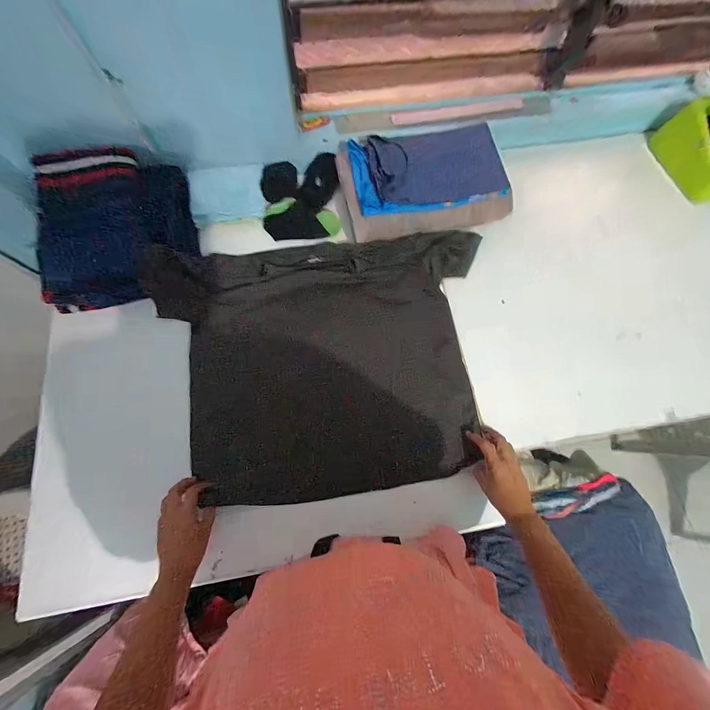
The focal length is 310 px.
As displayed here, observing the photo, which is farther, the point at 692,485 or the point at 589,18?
the point at 692,485

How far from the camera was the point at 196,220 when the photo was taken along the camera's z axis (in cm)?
66.1

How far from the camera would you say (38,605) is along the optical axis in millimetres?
506

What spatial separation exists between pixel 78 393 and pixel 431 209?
75.4 cm

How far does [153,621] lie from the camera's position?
395 millimetres

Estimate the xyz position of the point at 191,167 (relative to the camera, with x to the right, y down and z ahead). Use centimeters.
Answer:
(-34.5, -39.5, 65.1)

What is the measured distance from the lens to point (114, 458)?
62.7 cm

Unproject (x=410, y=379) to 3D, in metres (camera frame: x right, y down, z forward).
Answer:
(0.110, 0.048, 0.608)

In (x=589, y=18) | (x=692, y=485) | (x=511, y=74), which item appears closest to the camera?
(x=589, y=18)

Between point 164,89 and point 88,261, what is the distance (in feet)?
1.16

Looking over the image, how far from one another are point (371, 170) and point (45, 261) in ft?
2.13

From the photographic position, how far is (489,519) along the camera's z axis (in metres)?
0.55

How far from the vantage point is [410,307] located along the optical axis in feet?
2.08

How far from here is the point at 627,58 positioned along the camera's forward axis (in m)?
0.82

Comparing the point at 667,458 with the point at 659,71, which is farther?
the point at 667,458

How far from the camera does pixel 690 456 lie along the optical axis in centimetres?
113.9

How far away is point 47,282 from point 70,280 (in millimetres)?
36

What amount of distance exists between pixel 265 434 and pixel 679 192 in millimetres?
1117

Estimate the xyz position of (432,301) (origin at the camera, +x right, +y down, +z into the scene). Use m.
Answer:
(0.156, -0.107, 0.620)

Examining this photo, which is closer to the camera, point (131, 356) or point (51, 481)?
point (51, 481)

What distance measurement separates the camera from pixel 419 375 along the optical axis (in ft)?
1.98

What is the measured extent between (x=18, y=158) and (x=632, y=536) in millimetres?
1523

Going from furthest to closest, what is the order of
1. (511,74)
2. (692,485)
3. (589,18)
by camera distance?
(692,485) > (511,74) > (589,18)
